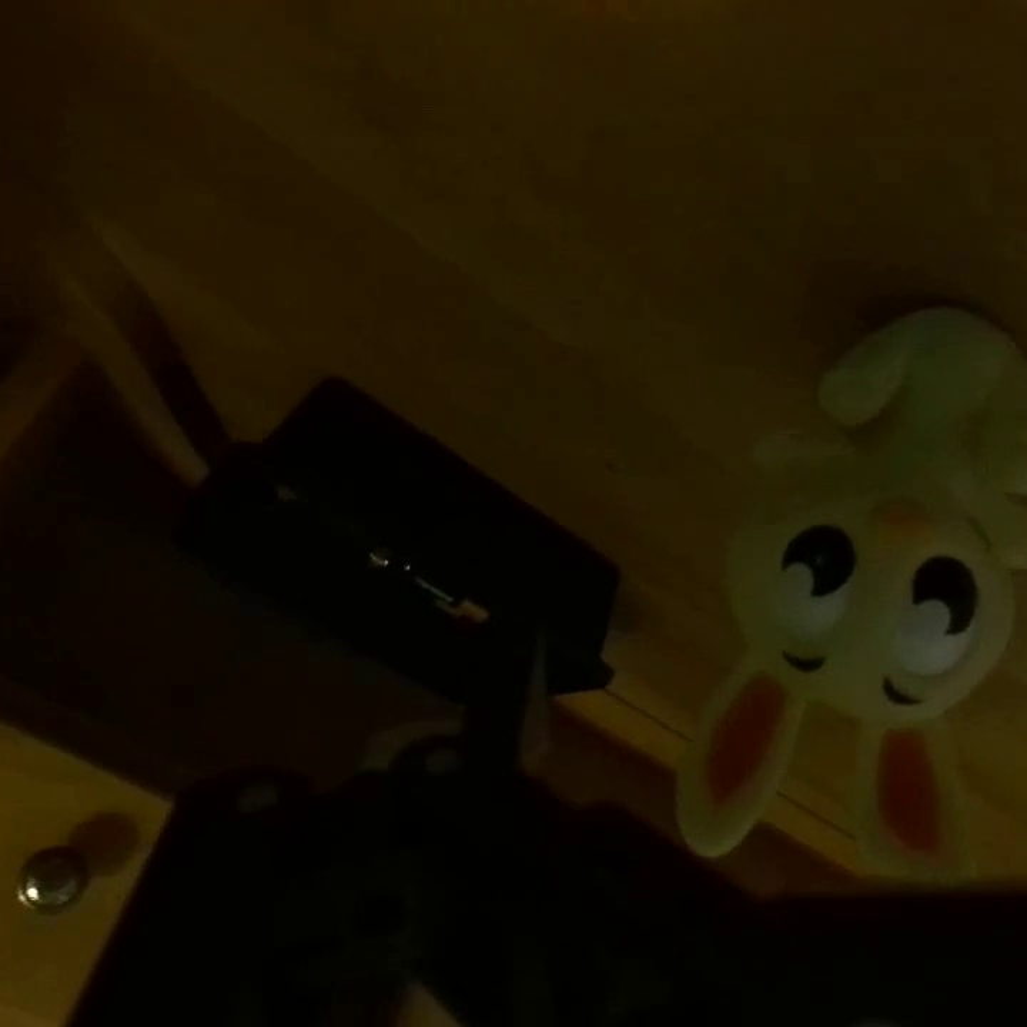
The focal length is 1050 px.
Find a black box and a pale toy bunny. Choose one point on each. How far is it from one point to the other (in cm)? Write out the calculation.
Black box: pixel (415, 515), depth ≈ 40.5 cm
Pale toy bunny: pixel (872, 615), depth ≈ 19.4 cm
Offset in the image plane ≈ 13.0 cm
Depth offset = 40.5 - 19.4 = 21.1 cm
Total distance = √(offset in the image plane² + depth offset²) = √(13.0² + 21.1²) = 24.8 cm
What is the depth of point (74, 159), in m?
0.34
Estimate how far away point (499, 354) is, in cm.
34.6
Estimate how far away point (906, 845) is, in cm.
19.7
